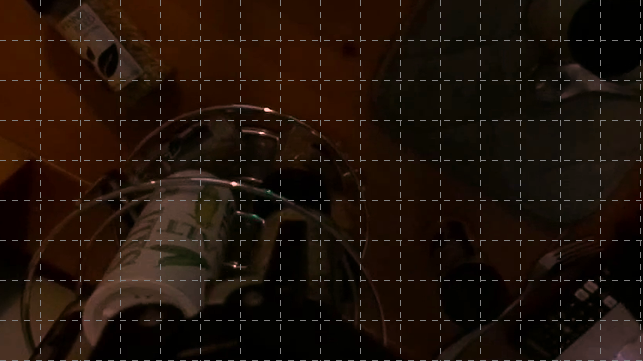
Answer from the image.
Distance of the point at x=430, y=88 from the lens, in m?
0.405
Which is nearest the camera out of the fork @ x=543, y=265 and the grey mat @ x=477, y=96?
grey mat
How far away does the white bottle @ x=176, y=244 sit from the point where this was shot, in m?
0.223
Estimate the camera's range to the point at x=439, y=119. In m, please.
0.415
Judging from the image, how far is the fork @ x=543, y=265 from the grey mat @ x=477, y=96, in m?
0.165
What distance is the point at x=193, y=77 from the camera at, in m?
0.412
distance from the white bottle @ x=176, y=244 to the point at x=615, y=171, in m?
0.349
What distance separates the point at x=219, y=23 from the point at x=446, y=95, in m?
0.168
